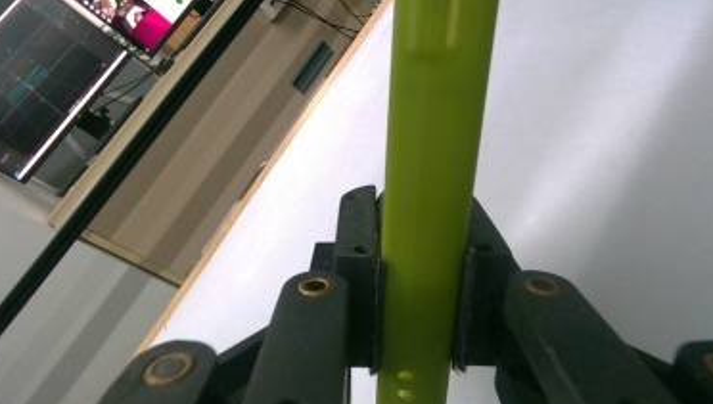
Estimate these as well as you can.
Q1. Camera distance of the case at pixel (436, 112)? Use meters.
A1. about 0.069 m

Q2. Camera distance of the spot at (380, 112)? Use meters.
A2. about 0.343 m

Q3. Camera distance of the spot at (466, 102)? Use meters.
A3. about 0.068 m

Q4. Camera distance of the spot at (190, 152)? Use meters.
A4. about 1.388 m

Q5. Camera distance of the spot at (351, 255)? Use meters.
A5. about 0.079 m

